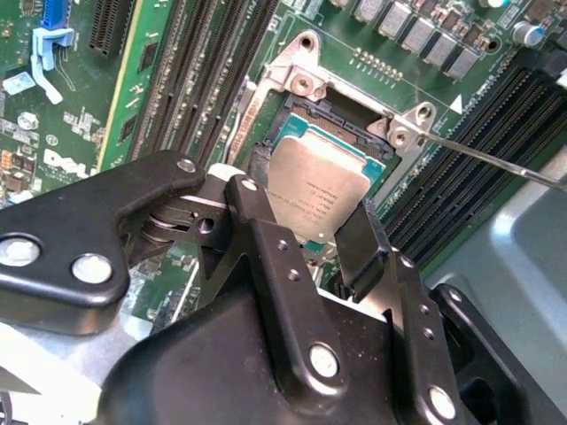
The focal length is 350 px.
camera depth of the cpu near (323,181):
15 centimeters
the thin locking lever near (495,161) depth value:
11 centimeters
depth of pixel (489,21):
13 centimeters
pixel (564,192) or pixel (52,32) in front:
pixel (52,32)
